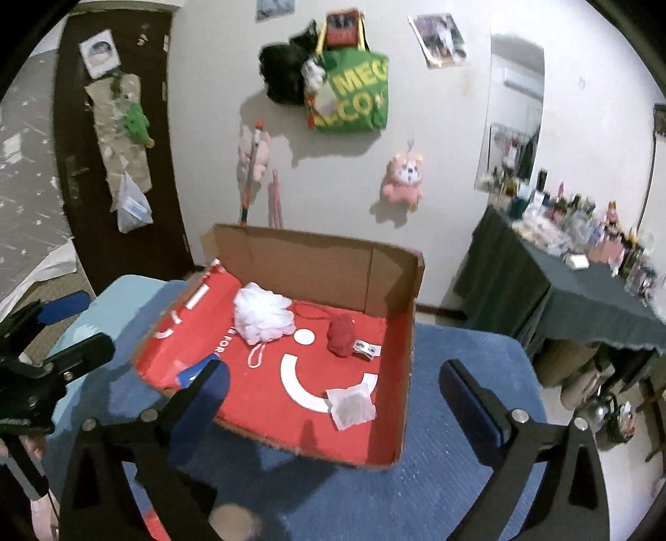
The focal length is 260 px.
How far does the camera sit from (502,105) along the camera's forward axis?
2.367ft

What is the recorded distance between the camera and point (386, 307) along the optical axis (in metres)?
0.42

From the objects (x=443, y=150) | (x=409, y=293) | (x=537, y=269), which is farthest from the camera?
(x=443, y=150)

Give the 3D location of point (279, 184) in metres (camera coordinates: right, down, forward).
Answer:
(-0.283, -0.542, 1.234)

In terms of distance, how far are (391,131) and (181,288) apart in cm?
102.6

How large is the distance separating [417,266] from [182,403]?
0.34m

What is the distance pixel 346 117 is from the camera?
33.30 inches

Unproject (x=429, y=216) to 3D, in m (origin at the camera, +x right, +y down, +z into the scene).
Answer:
(0.472, -0.355, 1.157)

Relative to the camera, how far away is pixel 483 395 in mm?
73

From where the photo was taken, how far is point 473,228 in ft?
3.70

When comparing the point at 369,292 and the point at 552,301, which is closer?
the point at 369,292

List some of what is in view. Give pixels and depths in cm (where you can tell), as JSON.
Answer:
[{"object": "dark door", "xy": [82, 132]}, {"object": "white mesh bath puff", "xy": [261, 318]}, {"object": "shallow cardboard box", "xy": [316, 258], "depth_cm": 39.9}, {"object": "small white sachet", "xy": [351, 406], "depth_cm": 29.4}, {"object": "dark-draped table", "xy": [582, 292]}, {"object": "blue strip", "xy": [194, 371]}]

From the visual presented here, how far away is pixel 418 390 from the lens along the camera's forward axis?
1.068ft

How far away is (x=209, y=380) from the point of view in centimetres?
8.7

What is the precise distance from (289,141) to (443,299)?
122.2cm

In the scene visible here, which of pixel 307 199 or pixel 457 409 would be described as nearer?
pixel 457 409

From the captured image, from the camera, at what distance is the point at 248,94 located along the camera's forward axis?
0.95 m

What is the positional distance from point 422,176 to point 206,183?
1212 mm
